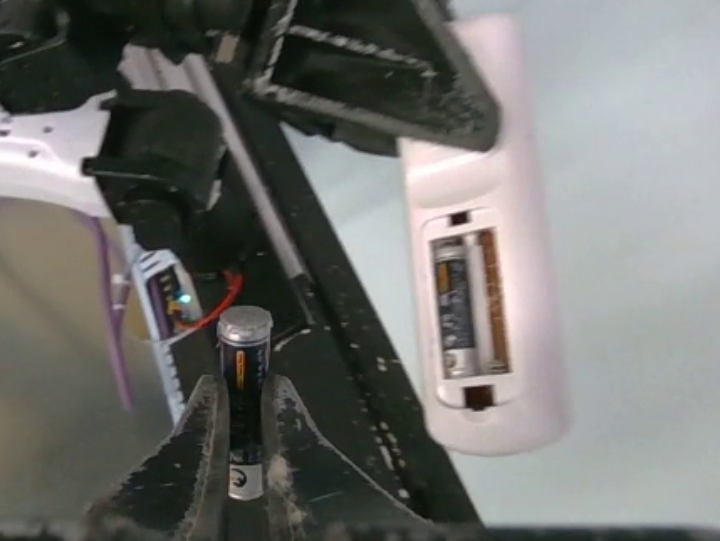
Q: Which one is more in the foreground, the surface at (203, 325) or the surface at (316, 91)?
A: Pretty sure it's the surface at (316, 91).
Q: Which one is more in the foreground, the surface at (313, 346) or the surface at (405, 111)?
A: Pretty sure it's the surface at (405, 111).
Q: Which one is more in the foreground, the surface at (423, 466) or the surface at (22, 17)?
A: Pretty sure it's the surface at (22, 17).
